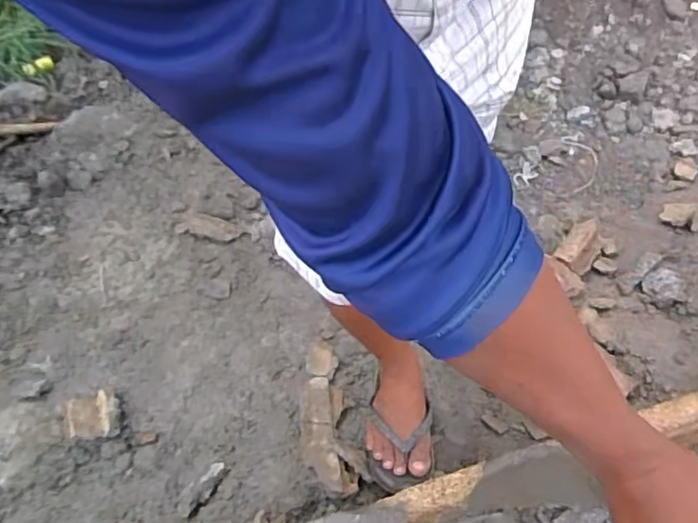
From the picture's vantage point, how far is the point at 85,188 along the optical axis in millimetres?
1451

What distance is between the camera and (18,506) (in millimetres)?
1017

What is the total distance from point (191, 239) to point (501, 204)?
113.1 centimetres

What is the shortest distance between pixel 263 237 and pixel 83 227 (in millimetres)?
394

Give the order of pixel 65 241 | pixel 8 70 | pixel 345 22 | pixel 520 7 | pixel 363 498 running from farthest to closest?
pixel 8 70 → pixel 65 241 → pixel 363 498 → pixel 520 7 → pixel 345 22

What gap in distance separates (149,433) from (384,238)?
91.5 cm

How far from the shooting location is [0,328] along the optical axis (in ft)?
4.129

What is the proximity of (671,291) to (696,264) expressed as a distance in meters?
0.101

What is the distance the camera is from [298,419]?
1.012 meters

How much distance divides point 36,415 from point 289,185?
1042 mm

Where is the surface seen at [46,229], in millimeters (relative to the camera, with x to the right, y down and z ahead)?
(-648, -64, 1405)

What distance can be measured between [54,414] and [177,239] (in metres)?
0.430

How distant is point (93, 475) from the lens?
1.029 metres

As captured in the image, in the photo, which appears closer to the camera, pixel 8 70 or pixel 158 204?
pixel 158 204

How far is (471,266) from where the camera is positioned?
288 mm

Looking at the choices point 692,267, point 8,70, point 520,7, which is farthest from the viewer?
point 8,70

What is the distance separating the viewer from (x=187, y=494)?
925 millimetres

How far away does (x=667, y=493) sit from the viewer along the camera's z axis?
331 mm

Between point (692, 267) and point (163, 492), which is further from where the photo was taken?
point (692, 267)

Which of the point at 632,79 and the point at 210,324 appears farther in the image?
the point at 632,79

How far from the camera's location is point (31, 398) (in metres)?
1.129

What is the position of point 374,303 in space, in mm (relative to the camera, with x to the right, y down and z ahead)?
(14, 21, 292)

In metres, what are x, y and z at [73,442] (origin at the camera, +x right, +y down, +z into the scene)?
(-0.458, 0.309, 1.061)
